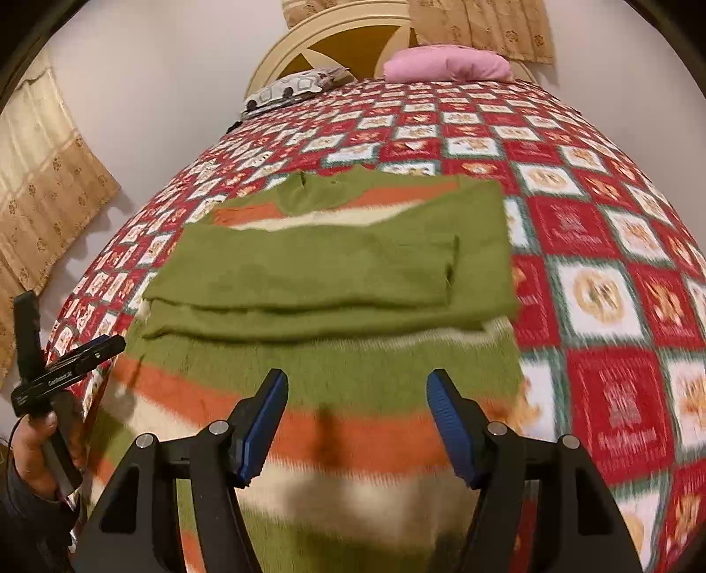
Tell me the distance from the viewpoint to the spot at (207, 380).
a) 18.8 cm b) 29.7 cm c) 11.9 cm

a

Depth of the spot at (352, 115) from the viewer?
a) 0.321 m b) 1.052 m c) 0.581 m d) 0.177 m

c

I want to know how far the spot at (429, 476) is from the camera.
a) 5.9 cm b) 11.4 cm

b

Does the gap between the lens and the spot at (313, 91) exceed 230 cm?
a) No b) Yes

a

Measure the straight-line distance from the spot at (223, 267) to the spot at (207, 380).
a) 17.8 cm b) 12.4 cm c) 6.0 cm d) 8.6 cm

b

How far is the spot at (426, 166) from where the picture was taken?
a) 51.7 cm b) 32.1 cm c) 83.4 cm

b

